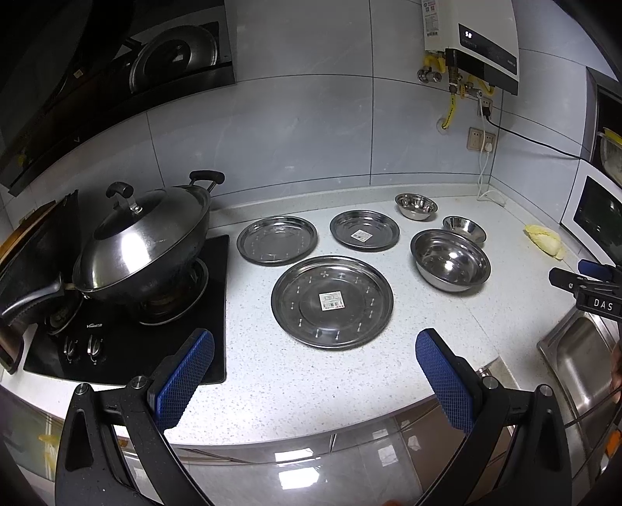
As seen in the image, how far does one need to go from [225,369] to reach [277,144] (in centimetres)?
52.2

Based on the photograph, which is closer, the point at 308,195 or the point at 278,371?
the point at 278,371

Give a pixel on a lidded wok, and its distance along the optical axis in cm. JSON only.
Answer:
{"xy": [142, 249], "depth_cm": 27.7}

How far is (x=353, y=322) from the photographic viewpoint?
38.1cm

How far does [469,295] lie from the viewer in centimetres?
40.4

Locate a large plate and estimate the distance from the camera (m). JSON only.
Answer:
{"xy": [332, 302], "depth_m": 0.420}

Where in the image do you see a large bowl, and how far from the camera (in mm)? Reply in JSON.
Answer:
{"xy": [450, 259], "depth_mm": 483}

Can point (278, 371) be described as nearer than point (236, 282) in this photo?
Yes

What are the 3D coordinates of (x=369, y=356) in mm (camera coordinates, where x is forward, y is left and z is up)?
(333, -87, -141)

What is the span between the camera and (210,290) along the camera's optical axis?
0.45 metres

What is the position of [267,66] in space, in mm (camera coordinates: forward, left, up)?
(415, 105, 462)

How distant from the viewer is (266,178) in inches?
23.96

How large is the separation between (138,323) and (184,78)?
0.52 metres

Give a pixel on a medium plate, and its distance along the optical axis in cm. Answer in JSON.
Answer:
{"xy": [277, 239], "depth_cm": 58.0}

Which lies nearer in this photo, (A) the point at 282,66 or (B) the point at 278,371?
(B) the point at 278,371

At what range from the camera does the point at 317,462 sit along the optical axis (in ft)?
2.41

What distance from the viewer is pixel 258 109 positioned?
48.3 centimetres

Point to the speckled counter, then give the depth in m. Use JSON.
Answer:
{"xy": [296, 374], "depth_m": 0.318}

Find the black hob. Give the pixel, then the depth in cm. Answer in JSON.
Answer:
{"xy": [117, 335], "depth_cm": 35.2}

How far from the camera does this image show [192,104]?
1.406 feet

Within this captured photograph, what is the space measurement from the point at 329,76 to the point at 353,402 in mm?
674

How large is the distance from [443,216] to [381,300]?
420 mm

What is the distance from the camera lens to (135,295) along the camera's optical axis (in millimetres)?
284
